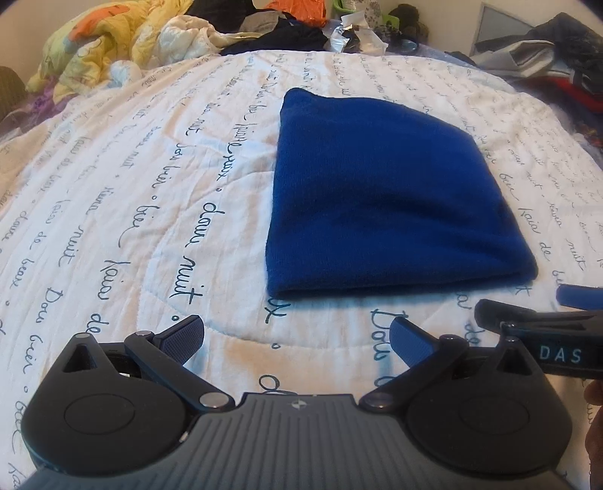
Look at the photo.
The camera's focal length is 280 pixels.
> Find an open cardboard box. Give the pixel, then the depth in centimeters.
There isn't an open cardboard box in this view.
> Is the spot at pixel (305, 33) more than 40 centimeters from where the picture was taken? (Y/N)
Y.
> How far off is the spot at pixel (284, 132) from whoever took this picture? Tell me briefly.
In camera coordinates, the spot at pixel (284, 132) has a depth of 23.9 centimeters.
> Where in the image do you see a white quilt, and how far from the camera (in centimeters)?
(151, 196), 23.3 centimeters
